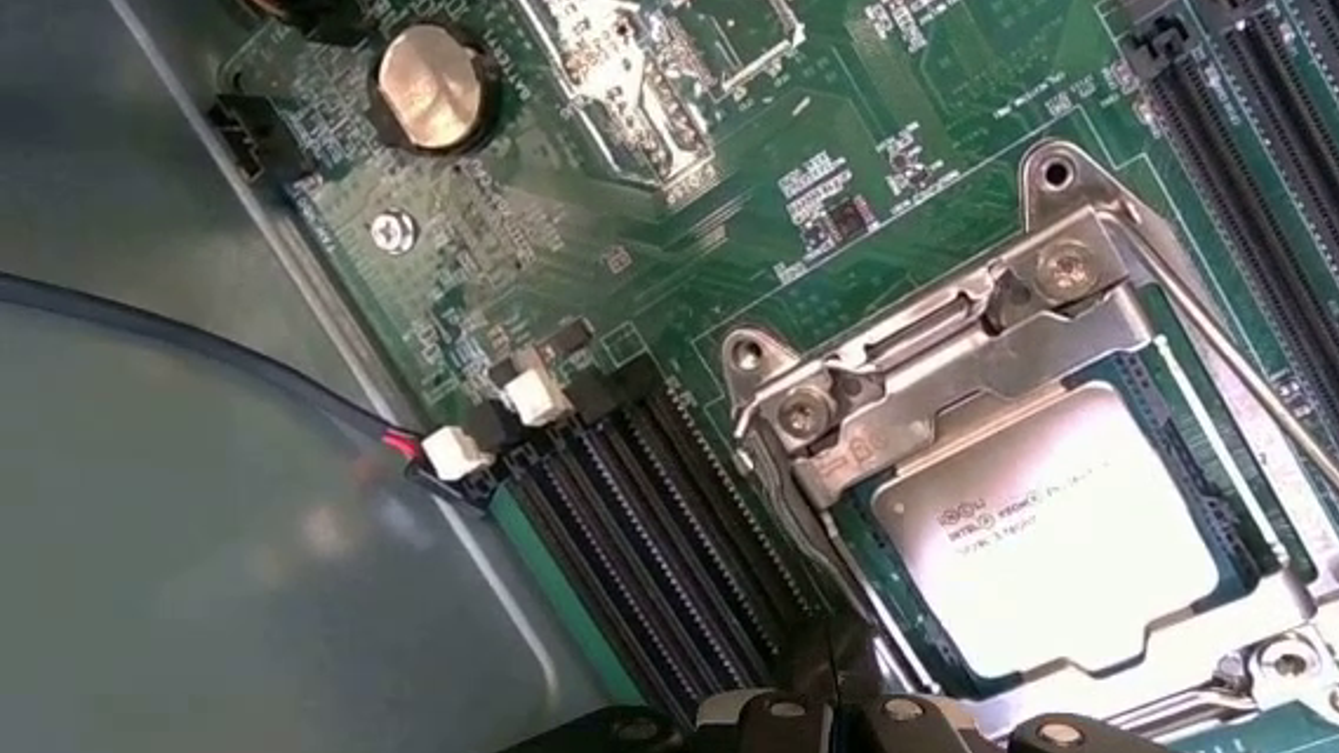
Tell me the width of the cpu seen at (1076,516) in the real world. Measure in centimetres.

4.3

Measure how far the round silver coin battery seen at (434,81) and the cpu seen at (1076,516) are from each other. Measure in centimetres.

12.7

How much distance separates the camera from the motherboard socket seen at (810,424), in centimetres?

15.3

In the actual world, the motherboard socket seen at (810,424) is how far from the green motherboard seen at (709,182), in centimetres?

4.3

